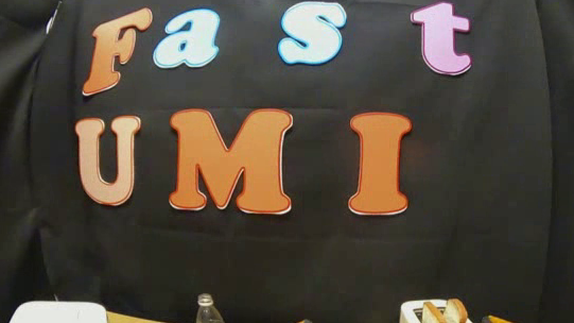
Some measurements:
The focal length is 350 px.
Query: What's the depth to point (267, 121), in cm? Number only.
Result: 92.8
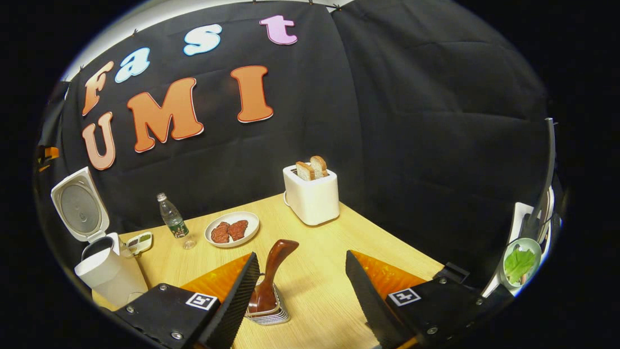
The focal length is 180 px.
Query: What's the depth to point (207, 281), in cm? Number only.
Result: 8.2
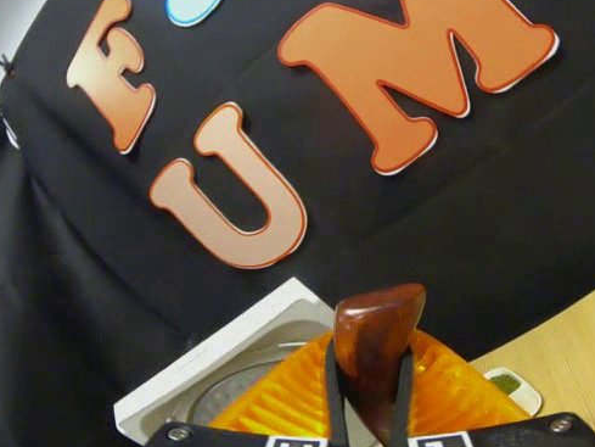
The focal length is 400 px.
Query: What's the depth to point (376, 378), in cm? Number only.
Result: 11.1
